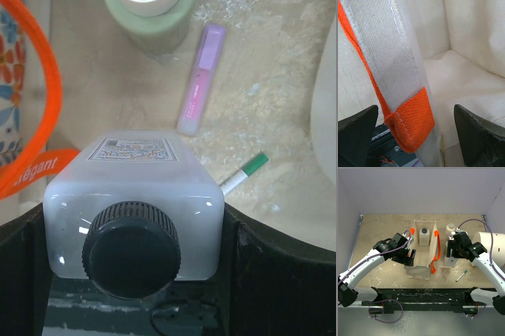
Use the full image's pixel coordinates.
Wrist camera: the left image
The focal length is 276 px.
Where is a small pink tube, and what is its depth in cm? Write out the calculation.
Pixel: (201, 80)
Endpoints: (185, 133), (216, 24)
Apparent size = √((216 - 185)² + (133 - 24)²) = 113 px
Real size ≈ 11.9 cm
Distance = focal length · real size / apparent size = 276 · 11.9 / 113 = 29.1 cm
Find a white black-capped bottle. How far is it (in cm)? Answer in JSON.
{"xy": [131, 203], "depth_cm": 10.0}
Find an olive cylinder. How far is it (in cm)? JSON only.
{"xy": [148, 17], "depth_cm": 18.0}
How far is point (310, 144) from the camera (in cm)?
31.8
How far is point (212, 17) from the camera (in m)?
0.294
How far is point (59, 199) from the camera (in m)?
0.105
